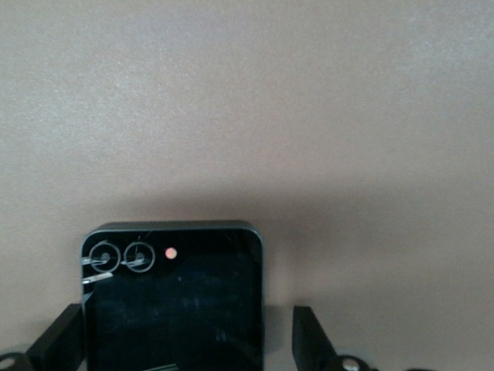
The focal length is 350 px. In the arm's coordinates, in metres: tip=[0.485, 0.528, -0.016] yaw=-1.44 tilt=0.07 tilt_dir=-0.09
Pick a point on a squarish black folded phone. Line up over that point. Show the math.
Squarish black folded phone: at (174, 281)
Going straight down, the gripper lands at: (193, 314)
Offset right in the picture: about -0.005 m
Offset up in the picture: about 0.026 m
Picture right, in the arm's axes = (cos(yaw), sin(yaw)) = (cos(-1.44), sin(-1.44)) = (0.130, -0.991)
Picture up, in the arm's axes = (-sin(yaw), cos(yaw)) = (0.991, 0.130)
Move = offset right * picture right + offset up * picture up = -0.005 * (0.130, -0.991) + 0.026 * (0.991, 0.130) = (0.025, 0.008) m
Target = tip + move = (0.485, 0.528) + (0.025, 0.008) = (0.510, 0.536) m
Distance to move = sqrt(0.025^2 + 0.008^2) = 0.026 m
Lined up to begin with (within 0.02 m)? 0.026 >= 0.02, so no
